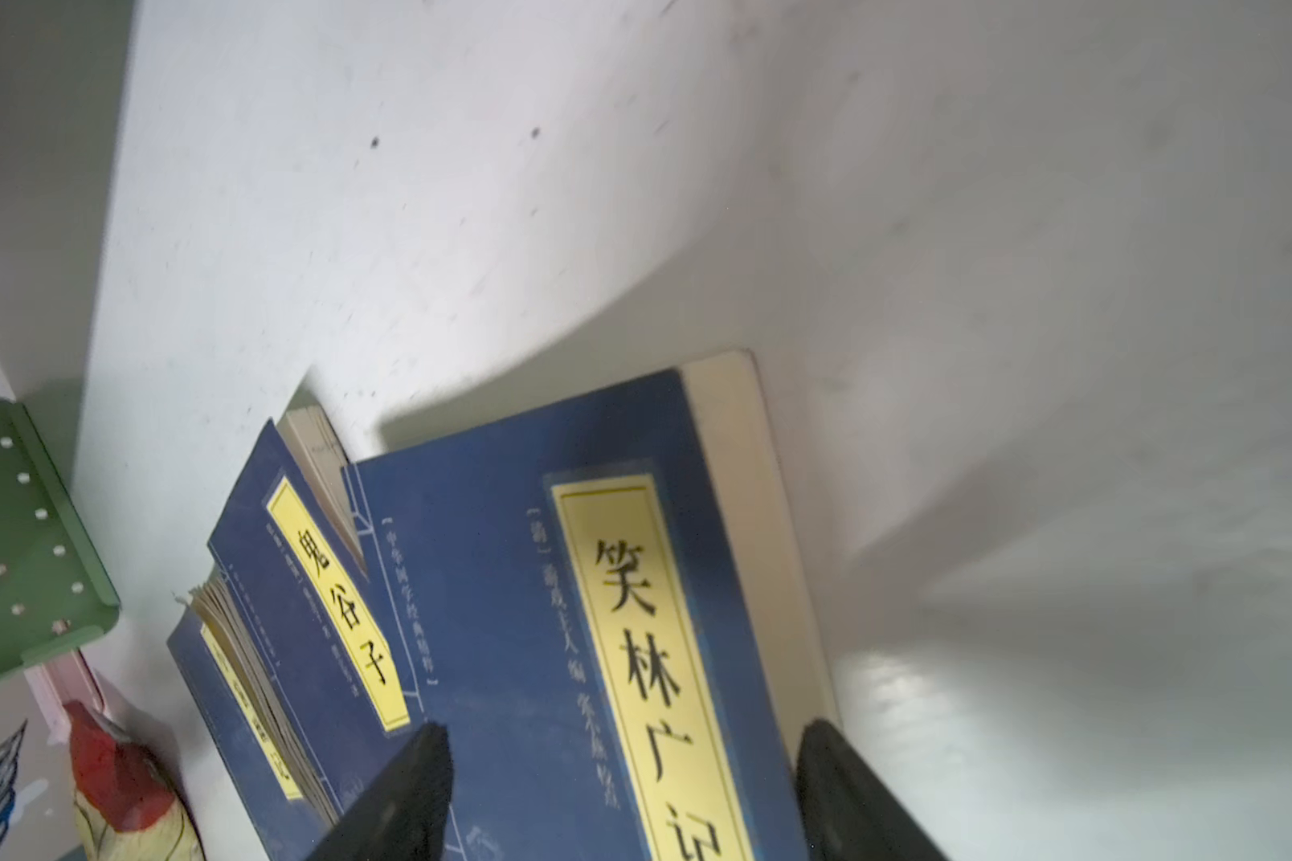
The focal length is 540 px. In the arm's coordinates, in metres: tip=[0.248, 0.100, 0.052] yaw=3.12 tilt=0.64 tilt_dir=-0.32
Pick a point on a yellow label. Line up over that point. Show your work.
Yellow label: at (607, 510)
Spot straight below the gripper: (664, 694)
Offset right in the image ≈ -0.014 m
Offset up in the image ≈ 0.034 m
Image right, in the arm's axes = (cos(yaw), sin(yaw)) = (cos(3.12), sin(3.12)) = (-1.000, 0.022)
Image up, in the arm's axes = (-sin(yaw), cos(yaw)) = (-0.022, -1.000)
Move = offset right × image right + offset up × image up = -0.014 × (-1.000, 0.022) + 0.034 × (-0.022, -1.000) = (0.013, -0.034) m
New position = tip + move = (0.248, 0.100) + (0.013, -0.034) = (0.261, 0.066) m
Length of the move = √(0.013² + (-0.034)²) = 0.036 m
Already lined up (within 0.02 m)? 0.036 ≥ 0.02, so no
